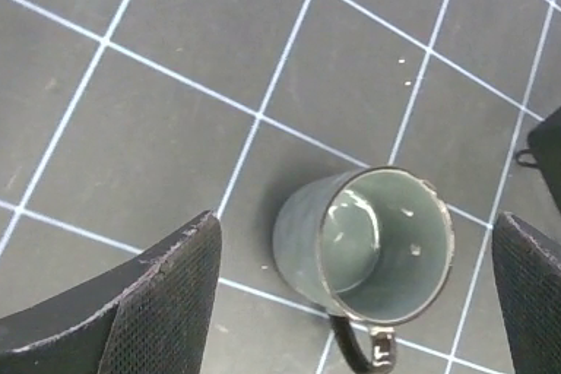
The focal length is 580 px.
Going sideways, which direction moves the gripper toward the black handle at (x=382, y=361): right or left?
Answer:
Right.
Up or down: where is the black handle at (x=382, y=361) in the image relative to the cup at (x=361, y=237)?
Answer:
Down.
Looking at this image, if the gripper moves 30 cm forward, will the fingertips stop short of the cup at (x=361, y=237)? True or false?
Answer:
False.
